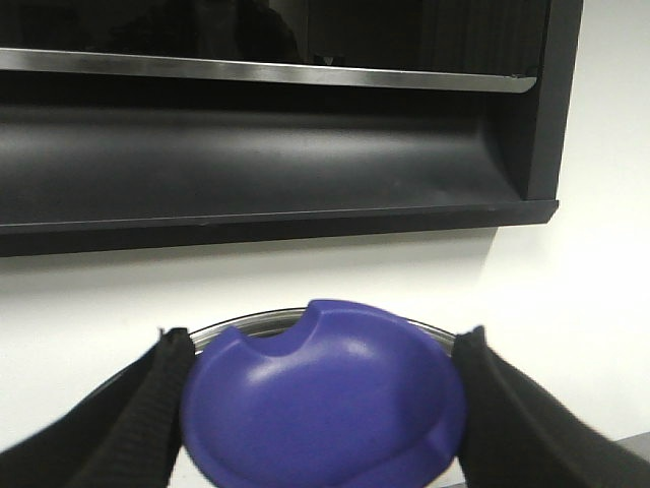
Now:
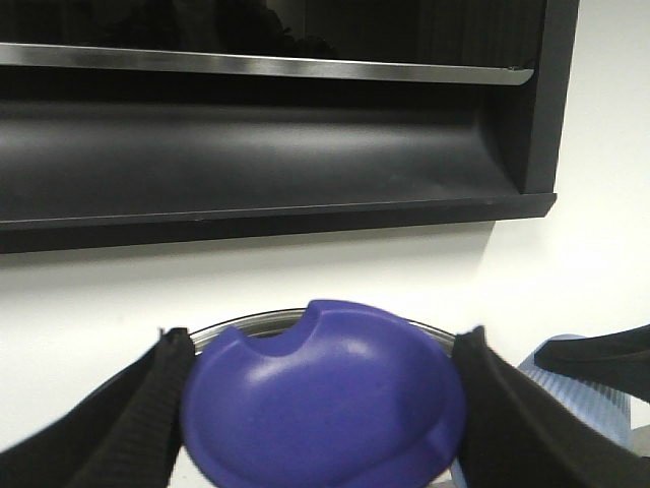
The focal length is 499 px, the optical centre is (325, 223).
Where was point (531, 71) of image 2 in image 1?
[534, 79]
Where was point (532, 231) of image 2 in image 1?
[534, 238]
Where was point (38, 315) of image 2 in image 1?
[43, 317]
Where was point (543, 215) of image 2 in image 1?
[546, 221]
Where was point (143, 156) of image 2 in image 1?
[150, 160]
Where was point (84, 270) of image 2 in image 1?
[90, 273]
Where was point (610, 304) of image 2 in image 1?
[612, 310]
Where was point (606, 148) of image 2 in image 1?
[609, 155]
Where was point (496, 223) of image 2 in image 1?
[498, 229]
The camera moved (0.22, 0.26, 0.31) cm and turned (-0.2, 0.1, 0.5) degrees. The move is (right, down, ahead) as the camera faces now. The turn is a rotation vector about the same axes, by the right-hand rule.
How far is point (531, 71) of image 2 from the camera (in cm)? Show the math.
Same point in image 1: (534, 79)
Lens distortion: small
Without the rotation = (534, 79) rotated by (0.2, -0.1, -0.5) degrees = (532, 75)
Shift in y = 75 - 71 = 4 px, too small to triangulate
Depth ≈ 44.9 cm
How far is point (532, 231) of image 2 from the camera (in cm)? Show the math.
Same point in image 1: (534, 238)
Lens distortion: small
Without the rotation = (534, 238) rotated by (0.2, -0.1, -0.5) degrees = (533, 234)
Shift in y = 234 - 231 = 3 px, too small to triangulate
Depth ≈ 55.3 cm
